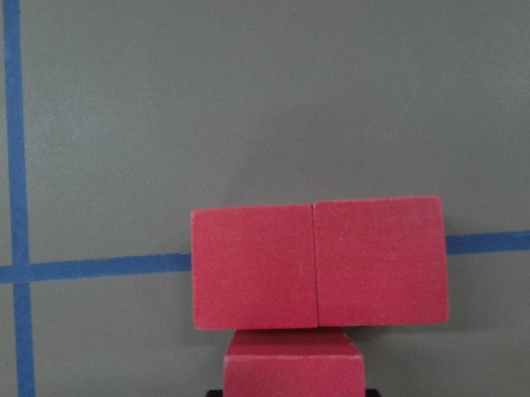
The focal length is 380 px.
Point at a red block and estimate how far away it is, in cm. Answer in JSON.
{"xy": [293, 363], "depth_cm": 13.9}
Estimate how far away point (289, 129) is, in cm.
20.8
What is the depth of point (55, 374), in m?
0.208
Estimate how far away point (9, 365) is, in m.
0.210
